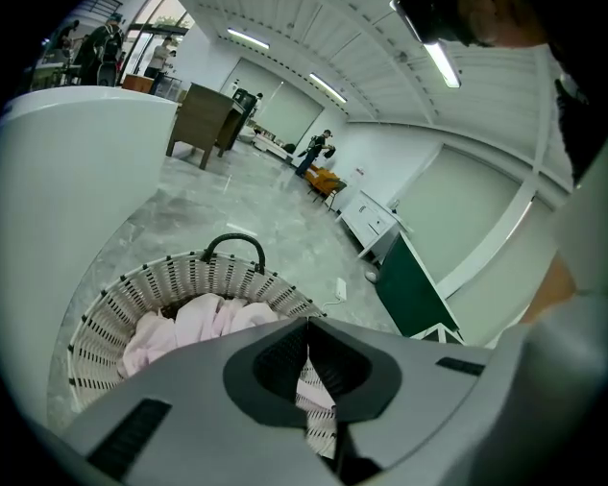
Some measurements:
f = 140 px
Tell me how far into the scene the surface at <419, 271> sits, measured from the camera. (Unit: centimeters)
That's 114.1 centimeters.
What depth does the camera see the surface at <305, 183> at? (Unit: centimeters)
399.5 centimeters, roughly.
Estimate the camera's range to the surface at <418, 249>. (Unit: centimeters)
The surface at <418, 249> sits about 196.1 centimeters away.
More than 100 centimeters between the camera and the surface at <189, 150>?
yes
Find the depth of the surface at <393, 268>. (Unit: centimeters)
The surface at <393, 268> sits about 144.6 centimeters away.
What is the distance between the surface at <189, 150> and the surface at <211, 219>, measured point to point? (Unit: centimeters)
roughly 144.8 centimeters
